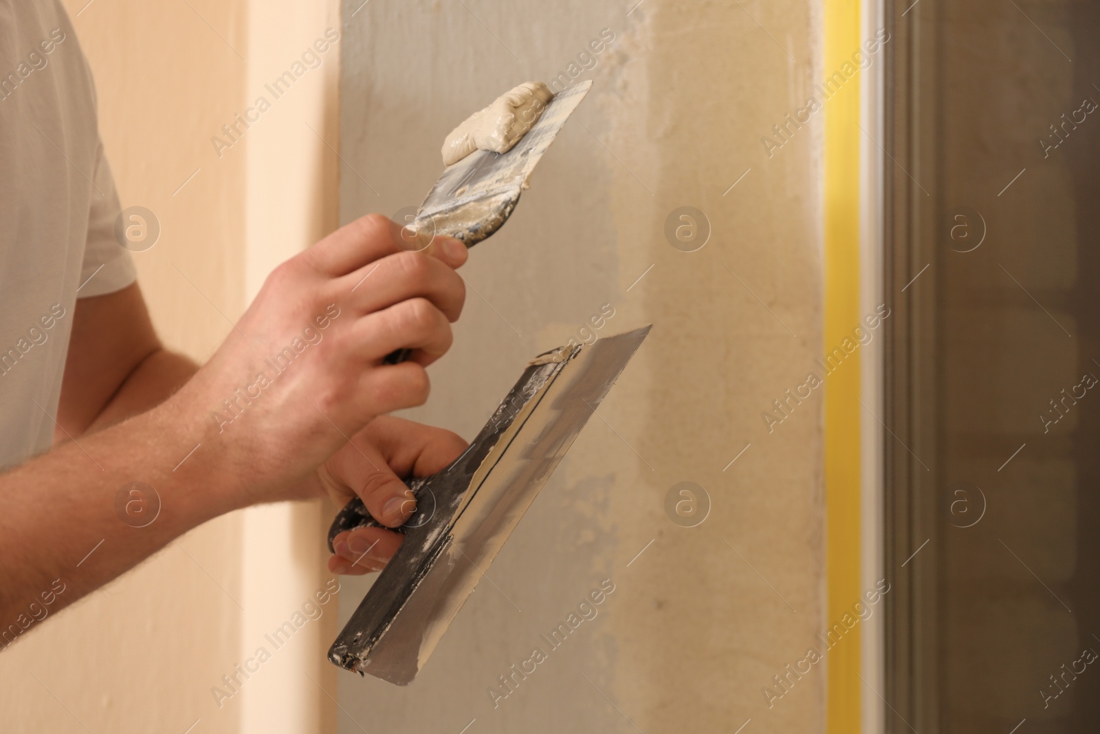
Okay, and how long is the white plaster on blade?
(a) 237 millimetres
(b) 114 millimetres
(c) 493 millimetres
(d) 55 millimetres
d

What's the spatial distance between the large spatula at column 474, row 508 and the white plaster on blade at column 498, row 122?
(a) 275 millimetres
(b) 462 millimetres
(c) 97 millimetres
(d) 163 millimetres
d

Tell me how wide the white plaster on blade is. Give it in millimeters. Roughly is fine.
20 millimetres.

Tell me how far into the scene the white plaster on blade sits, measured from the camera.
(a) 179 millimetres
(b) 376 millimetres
b

